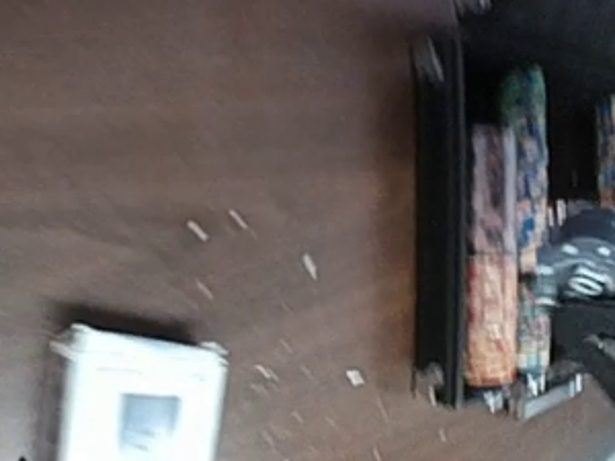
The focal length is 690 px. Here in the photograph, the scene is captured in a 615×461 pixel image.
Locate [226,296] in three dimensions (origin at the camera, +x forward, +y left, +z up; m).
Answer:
(0.302, 0.035, -0.029)

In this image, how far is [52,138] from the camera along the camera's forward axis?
0.246 m

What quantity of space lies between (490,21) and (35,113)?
244 mm

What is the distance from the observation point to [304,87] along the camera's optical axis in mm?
328

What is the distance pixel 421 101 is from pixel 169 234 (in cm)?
17.1

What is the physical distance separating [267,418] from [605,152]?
339 millimetres

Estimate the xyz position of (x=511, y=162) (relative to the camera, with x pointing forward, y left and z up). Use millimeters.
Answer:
(371, -113, 36)

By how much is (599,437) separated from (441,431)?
0.254 metres

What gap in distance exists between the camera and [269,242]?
1.041 ft

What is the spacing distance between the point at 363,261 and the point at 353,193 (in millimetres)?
36

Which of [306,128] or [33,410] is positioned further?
[306,128]

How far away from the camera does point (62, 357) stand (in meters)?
0.247

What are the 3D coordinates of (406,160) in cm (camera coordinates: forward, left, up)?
(38.0, -5.5, 3.8)

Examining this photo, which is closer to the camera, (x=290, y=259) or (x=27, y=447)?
(x=27, y=447)

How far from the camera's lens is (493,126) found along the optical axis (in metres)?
0.403

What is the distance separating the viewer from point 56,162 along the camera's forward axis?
0.247 meters

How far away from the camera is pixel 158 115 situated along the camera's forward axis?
276 millimetres

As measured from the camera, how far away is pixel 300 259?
33.0cm

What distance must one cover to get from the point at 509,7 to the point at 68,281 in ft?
0.846

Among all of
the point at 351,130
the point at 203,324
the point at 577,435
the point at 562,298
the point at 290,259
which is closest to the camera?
the point at 562,298

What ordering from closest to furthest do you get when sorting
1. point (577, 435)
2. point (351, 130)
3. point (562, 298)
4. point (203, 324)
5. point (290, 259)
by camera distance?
point (562, 298) → point (203, 324) → point (290, 259) → point (351, 130) → point (577, 435)

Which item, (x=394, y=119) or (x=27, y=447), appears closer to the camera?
(x=27, y=447)

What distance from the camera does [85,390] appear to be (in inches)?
9.40
